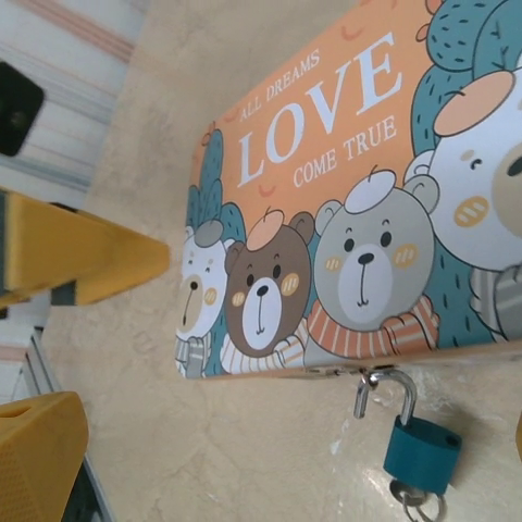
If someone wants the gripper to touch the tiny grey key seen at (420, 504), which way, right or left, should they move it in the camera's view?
right

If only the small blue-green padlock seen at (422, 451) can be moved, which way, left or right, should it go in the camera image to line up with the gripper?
left

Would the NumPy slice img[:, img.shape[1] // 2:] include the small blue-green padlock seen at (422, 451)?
yes

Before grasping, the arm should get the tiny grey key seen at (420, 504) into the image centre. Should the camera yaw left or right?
right

